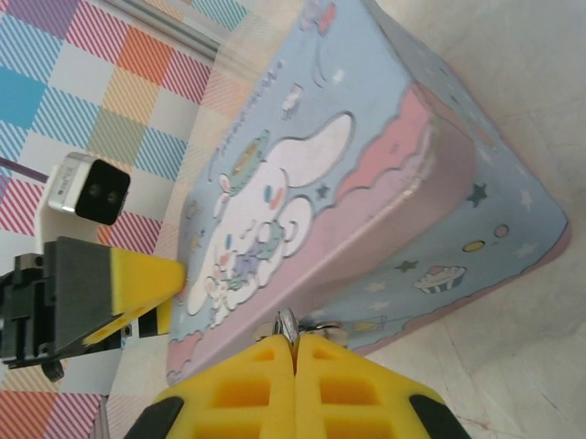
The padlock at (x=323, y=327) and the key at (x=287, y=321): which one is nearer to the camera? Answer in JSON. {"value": "key"}
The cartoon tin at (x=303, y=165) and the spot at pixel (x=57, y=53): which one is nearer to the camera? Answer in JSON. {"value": "cartoon tin at (x=303, y=165)"}
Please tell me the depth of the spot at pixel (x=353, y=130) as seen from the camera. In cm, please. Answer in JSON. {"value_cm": 10.5}
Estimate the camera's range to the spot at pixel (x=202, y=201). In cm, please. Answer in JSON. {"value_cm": 21.2}
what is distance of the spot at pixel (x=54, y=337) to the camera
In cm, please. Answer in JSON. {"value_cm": 19.0}
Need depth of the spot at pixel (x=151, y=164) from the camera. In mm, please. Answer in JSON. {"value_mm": 720}
